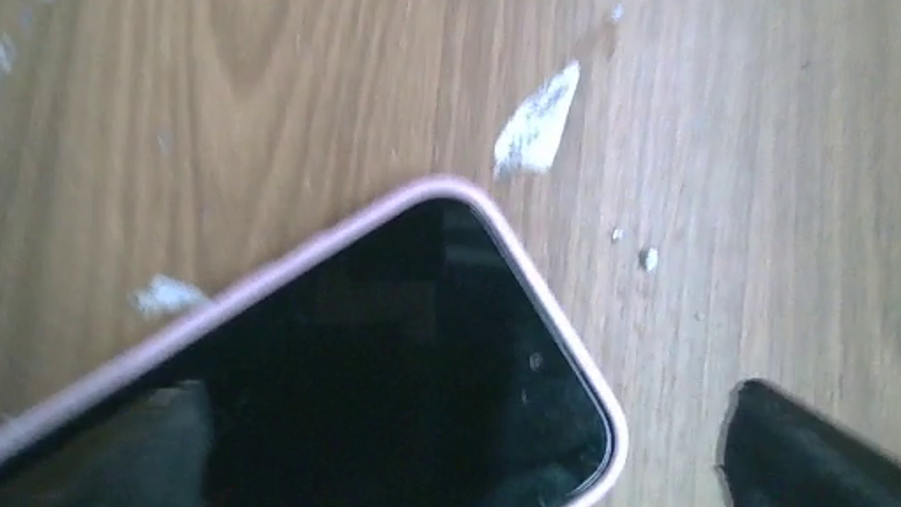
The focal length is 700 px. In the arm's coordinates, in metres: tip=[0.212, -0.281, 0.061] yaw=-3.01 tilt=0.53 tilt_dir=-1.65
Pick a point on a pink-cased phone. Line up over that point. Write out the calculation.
Pink-cased phone: pixel (352, 405)
Where the gripper would land: (430, 365)
Gap right in the image ≈ -0.016 m
Gap up in the image ≈ -0.007 m
Image right, in the arm's axes = (cos(yaw), sin(yaw)) = (cos(-3.01), sin(-3.01)) = (-0.991, -0.131)
Image up, in the arm's axes = (-sin(yaw), cos(yaw)) = (0.131, -0.991)
Move = gap right × image right + gap up × image up = -0.016 × (-0.991, -0.131) + (-0.007) × (0.131, -0.991) = (0.015, 0.009) m
New position = tip + move = (0.212, -0.281) + (0.015, 0.009) = (0.227, -0.272) m
Distance to move = √(0.015² + 0.009²) = 0.017 m
Lined up already (within 0.02 m)? 0.017 < 0.02, so yes
